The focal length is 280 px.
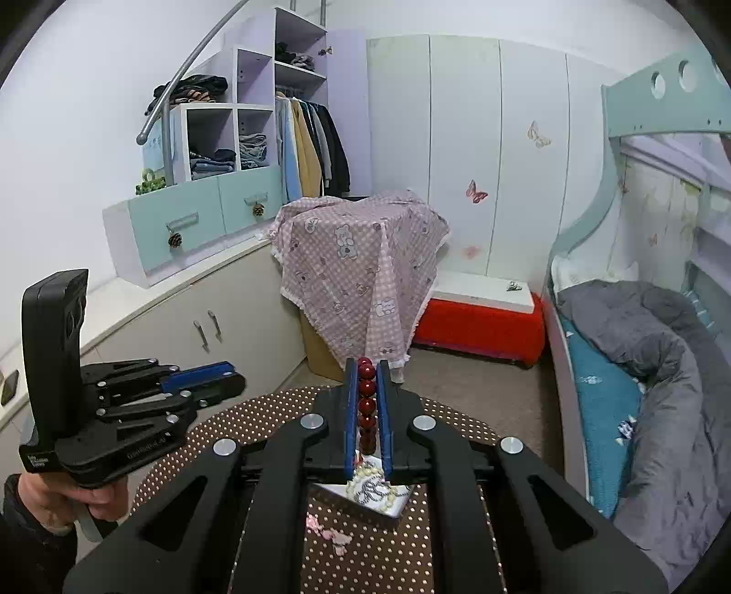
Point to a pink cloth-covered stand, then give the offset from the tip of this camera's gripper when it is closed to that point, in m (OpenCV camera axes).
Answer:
(361, 270), offset (-0.011, -0.139, 0.898)

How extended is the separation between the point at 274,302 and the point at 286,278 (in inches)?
4.38

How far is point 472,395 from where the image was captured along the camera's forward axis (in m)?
1.260

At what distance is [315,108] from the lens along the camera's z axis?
119.6 centimetres

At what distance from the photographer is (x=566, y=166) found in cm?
109.2

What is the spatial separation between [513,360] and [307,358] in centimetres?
117.0

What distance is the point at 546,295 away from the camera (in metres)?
1.348

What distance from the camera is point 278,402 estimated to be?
42.1cm

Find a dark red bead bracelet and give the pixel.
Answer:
[366,402]

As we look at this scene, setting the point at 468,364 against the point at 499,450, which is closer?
the point at 499,450

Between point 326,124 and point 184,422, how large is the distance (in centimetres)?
151.0

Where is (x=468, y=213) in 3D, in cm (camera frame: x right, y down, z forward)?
(58.3, -47.4, 145.7)

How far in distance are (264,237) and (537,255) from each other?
142.5 cm

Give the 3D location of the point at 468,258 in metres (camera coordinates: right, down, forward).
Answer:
(0.615, -0.234, 1.569)

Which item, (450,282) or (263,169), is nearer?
(263,169)

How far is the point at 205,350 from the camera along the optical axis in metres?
0.836

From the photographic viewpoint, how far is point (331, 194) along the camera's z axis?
1419mm

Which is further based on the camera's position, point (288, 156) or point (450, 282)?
point (450, 282)

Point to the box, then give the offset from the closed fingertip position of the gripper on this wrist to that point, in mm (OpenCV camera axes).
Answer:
[379,491], offset (15, 159, 108)

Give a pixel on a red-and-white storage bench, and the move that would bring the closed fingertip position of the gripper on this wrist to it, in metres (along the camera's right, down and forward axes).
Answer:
(480,315), offset (0.577, 0.051, 1.194)

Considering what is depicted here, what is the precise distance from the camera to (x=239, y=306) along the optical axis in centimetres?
96.4
